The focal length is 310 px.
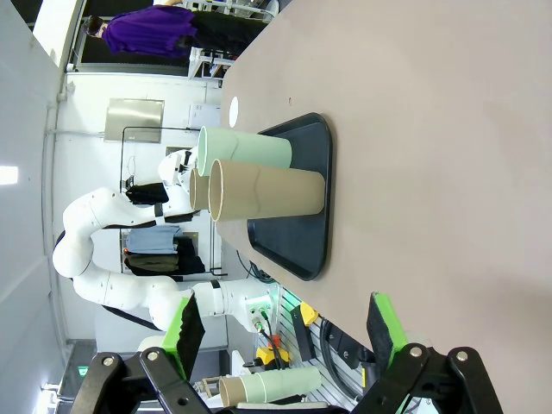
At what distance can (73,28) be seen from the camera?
10.428ft

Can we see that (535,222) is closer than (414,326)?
Yes

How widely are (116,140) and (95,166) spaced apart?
0.457 meters

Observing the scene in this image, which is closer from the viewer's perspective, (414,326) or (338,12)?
(414,326)

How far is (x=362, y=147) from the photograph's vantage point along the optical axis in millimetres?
378

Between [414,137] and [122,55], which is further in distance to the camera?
[122,55]

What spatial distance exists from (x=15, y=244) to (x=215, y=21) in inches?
114.70

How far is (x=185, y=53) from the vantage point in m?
2.321

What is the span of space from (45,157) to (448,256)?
14.528 ft

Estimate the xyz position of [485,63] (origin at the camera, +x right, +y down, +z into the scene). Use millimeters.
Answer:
(182, -137, 210)

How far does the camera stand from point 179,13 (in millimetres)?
1835

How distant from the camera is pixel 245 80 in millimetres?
822

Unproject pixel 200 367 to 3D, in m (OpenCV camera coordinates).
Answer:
(-1.308, 2.490, 4.716)

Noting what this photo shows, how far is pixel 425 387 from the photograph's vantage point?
0.305 ft

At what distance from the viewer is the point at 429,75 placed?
0.894 feet

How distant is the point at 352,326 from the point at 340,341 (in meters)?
0.278

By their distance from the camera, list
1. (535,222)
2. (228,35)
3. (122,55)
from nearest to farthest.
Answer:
(535,222) < (228,35) < (122,55)

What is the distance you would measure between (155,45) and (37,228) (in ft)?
8.962

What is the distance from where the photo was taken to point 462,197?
0.813 ft

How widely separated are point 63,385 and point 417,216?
4.436 meters

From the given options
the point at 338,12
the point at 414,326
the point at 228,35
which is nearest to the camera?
the point at 414,326

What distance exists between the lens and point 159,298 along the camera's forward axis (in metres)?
0.834

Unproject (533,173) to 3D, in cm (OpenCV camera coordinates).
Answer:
(19.5, -3.4, 18.2)
